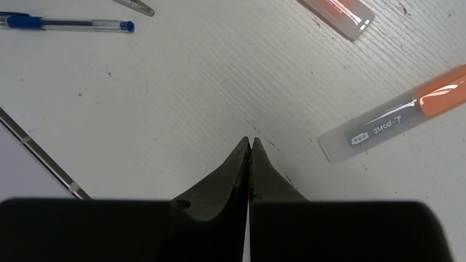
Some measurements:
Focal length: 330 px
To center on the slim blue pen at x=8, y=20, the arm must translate left.
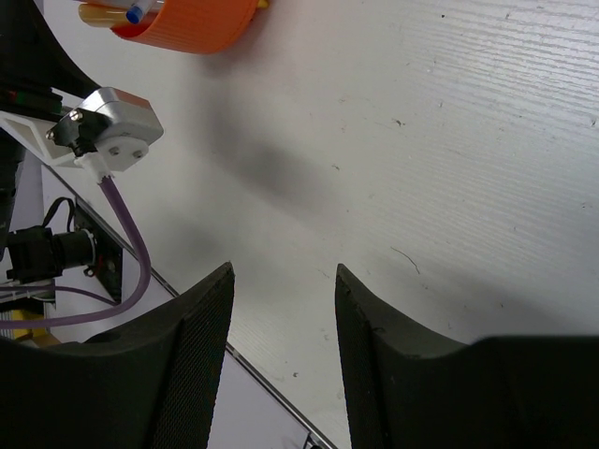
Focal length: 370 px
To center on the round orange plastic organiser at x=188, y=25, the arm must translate left.
